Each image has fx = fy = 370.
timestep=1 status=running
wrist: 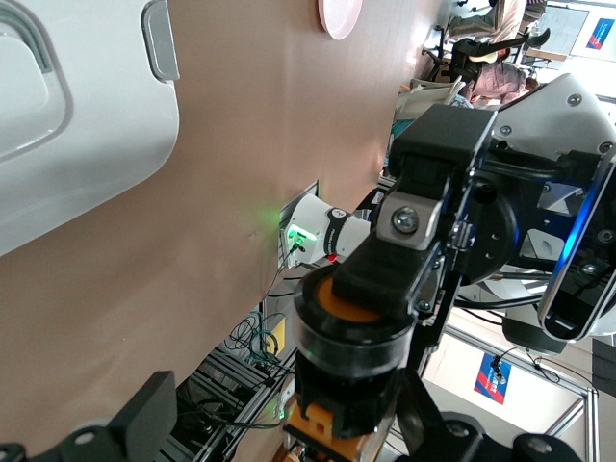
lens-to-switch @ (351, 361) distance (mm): 118
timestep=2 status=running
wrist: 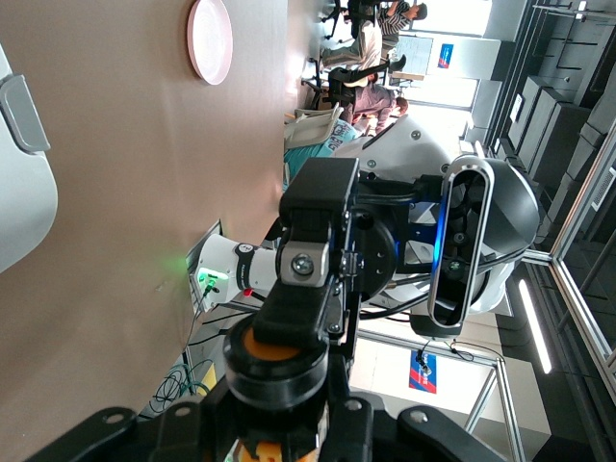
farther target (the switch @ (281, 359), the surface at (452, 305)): surface at (452, 305)
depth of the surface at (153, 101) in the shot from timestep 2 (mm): 726
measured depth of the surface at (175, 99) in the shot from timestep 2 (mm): 795
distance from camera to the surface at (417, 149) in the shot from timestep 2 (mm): 301
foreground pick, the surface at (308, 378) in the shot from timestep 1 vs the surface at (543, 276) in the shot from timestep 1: surface at (308, 378) in the shot from timestep 1
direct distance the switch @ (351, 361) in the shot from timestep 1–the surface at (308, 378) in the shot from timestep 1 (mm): 21
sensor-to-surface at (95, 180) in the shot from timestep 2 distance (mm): 618
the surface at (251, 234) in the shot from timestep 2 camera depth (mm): 1412
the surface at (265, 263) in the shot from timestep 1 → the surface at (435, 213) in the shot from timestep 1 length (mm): 892
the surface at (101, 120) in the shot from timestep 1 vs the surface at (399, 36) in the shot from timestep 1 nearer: surface at (101, 120) in the shot from timestep 1
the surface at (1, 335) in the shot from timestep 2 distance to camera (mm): 505
